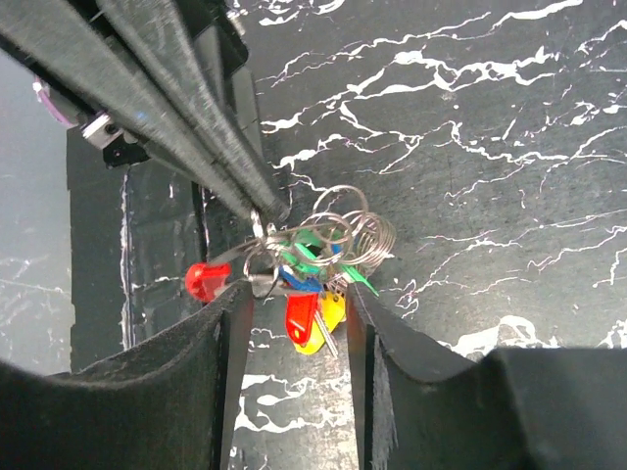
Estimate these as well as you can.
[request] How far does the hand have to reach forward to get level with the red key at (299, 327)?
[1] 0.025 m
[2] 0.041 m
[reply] [2]
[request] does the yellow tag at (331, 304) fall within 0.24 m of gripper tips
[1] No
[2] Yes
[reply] [2]
